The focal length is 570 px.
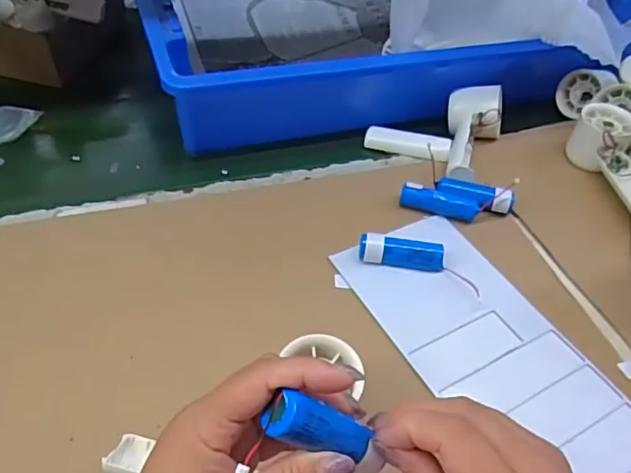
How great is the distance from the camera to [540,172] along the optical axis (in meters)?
0.593

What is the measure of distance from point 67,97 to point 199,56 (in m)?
0.208

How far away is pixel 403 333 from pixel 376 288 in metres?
0.047

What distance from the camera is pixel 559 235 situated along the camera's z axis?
53.7 centimetres

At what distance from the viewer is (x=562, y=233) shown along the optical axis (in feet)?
1.770

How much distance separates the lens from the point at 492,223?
558mm

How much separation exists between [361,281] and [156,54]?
0.284m

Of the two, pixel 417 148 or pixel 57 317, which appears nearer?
pixel 57 317

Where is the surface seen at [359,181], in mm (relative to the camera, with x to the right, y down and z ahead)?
(45, -56, 577)

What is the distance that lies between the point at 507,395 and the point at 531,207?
21.3cm

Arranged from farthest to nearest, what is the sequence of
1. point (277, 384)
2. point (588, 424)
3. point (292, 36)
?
point (292, 36) > point (588, 424) > point (277, 384)

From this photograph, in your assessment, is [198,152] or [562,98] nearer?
[198,152]

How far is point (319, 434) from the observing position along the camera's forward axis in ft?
0.857

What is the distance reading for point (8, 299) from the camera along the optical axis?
0.437m

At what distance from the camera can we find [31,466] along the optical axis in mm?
362

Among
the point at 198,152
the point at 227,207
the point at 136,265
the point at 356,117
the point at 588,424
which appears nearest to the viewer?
the point at 588,424

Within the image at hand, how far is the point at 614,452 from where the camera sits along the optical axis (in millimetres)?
395

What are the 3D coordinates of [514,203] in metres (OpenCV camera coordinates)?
(0.196, -0.032, 0.562)

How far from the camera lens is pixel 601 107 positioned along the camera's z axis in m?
0.616

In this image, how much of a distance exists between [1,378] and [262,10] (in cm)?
57.8

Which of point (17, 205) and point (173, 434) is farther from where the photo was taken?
point (17, 205)

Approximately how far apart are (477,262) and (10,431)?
383 mm

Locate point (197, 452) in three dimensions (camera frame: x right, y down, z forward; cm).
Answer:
(-5.2, 9.5, 25.1)
